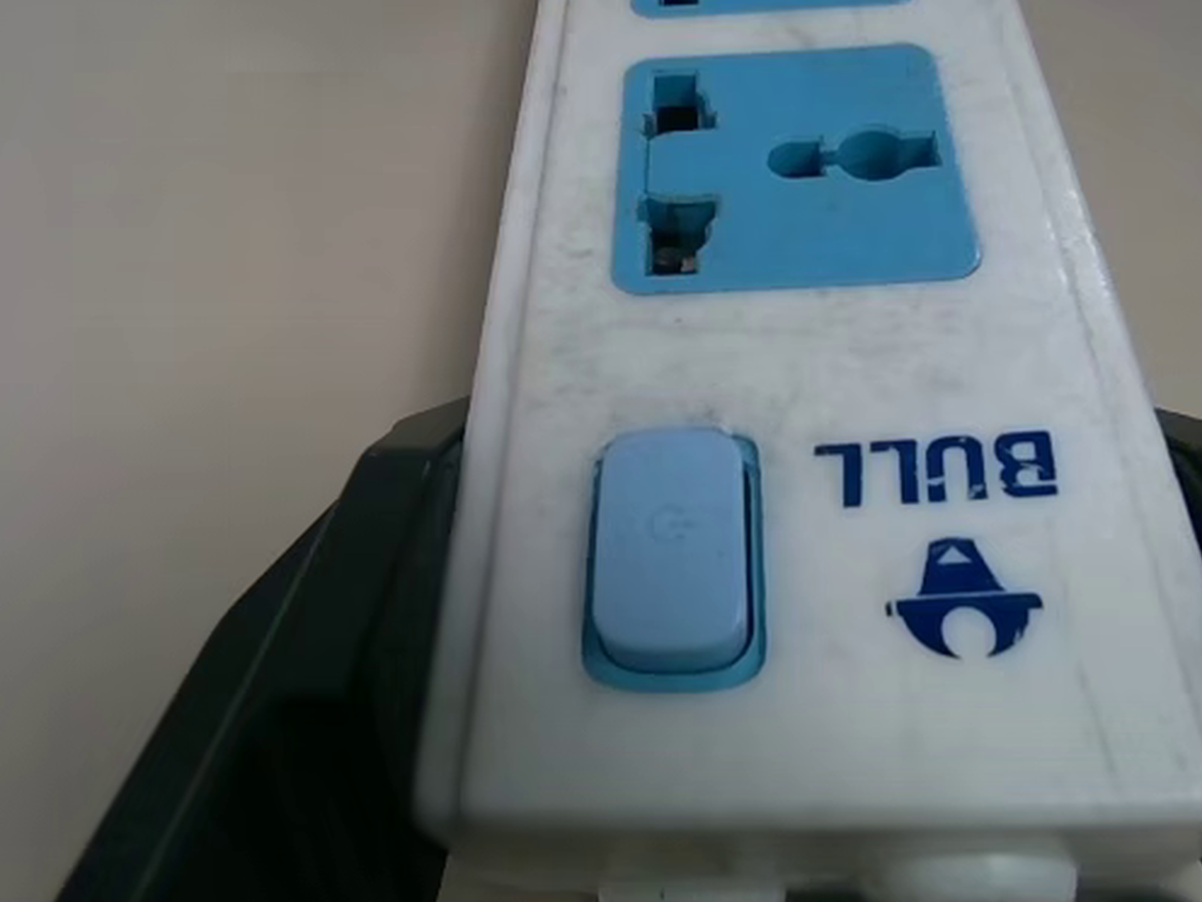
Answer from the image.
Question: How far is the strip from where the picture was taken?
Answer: 95 millimeters.

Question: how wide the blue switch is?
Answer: 12 millimeters.

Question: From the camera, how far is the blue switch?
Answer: 66 millimeters.

